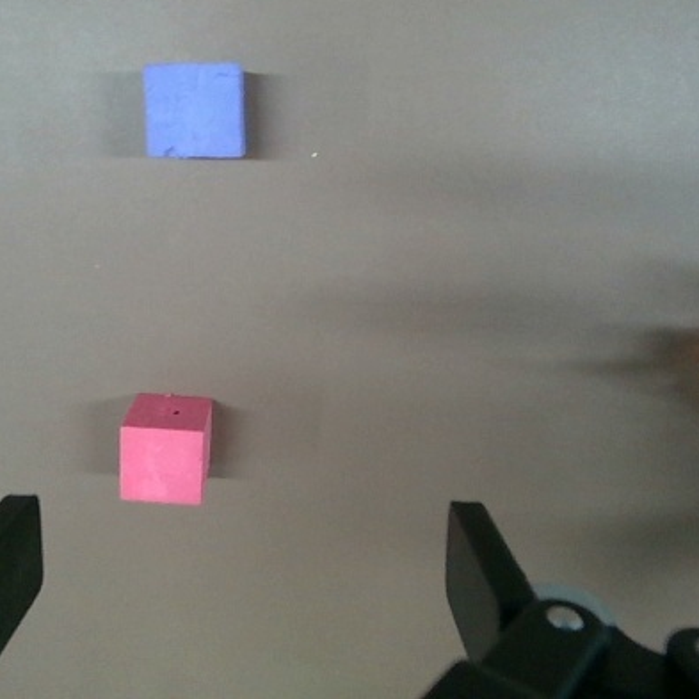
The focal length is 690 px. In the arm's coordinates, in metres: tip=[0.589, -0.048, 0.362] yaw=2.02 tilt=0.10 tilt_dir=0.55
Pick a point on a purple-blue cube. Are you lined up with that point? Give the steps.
Purple-blue cube: at (192, 112)
Spot straight below the gripper: (269, 271)
Offset right in the picture ≈ -0.045 m
Offset up in the picture ≈ 0.115 m
Picture right, in the arm's axes = (cos(yaw), sin(yaw)) = (cos(2.02), sin(2.02)) = (-0.434, 0.901)
Picture up, in the arm's axes = (-sin(yaw), cos(yaw)) = (-0.901, -0.434)
Move = offset right * picture right + offset up * picture up = -0.045 * (-0.434, 0.901) + 0.115 * (-0.901, -0.434) = (-0.084, -0.090) m
Target = tip + move = (0.589, -0.048) + (-0.084, -0.090) = (0.505, -0.138) m
Length of the move = sqrt((-0.084)^2 + (-0.090)^2) = 0.123 m
Lined up (within 0.02 m)? 0.123 >= 0.02, so no
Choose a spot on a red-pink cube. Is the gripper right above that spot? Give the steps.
Red-pink cube: at (164, 450)
Spot straight below the gripper: (269, 271)
Offset right in the picture ≈ -0.078 m
Offset up in the picture ≈ -0.121 m
Picture right, in the arm's axes = (cos(yaw), sin(yaw)) = (cos(2.02), sin(2.02)) = (-0.434, 0.901)
Picture up, in the arm's axes = (-sin(yaw), cos(yaw)) = (-0.901, -0.434)
Move = offset right * picture right + offset up * picture up = -0.078 * (-0.434, 0.901) + (-0.121) * (-0.901, -0.434) = (0.143, -0.018) m
Target = tip + move = (0.589, -0.048) + (0.143, -0.018) = (0.732, -0.066) m
Length of the move = sqrt(0.143^2 + (-0.018)^2) = 0.144 m
Lined up (within 0.02 m)? 0.144 >= 0.02, so no
